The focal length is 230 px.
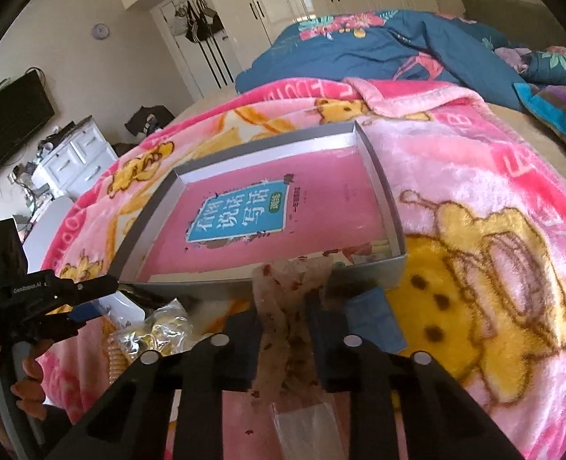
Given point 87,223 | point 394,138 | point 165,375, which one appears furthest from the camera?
point 87,223

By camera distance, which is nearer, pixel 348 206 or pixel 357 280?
pixel 357 280

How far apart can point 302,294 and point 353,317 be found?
0.041m

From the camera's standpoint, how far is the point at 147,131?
5.582 feet

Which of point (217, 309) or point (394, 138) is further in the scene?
point (394, 138)

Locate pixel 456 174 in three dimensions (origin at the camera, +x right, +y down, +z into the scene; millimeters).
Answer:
(191, -63, 200)

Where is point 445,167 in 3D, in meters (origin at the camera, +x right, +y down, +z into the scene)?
(0.184, -0.073, 0.212)

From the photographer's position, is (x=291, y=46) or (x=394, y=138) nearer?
(x=394, y=138)

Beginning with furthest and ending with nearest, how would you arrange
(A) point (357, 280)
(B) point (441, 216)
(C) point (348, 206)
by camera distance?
1. (C) point (348, 206)
2. (B) point (441, 216)
3. (A) point (357, 280)

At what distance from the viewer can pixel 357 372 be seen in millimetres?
61

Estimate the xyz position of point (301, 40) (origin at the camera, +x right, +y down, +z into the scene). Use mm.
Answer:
(45, -473, 439)

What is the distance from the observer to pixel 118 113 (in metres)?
1.630

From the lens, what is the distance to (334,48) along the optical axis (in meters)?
0.391

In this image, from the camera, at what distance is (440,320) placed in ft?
0.406

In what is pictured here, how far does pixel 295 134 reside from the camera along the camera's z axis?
307 millimetres

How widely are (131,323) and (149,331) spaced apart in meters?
0.033

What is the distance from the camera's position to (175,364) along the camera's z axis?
6.6cm

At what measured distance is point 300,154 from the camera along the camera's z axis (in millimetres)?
322

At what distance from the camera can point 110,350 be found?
163 mm

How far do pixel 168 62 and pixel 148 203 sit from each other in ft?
10.792

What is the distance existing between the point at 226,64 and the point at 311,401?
3.446 meters

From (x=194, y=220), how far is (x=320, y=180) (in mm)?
166

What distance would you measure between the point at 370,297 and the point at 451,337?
67 millimetres
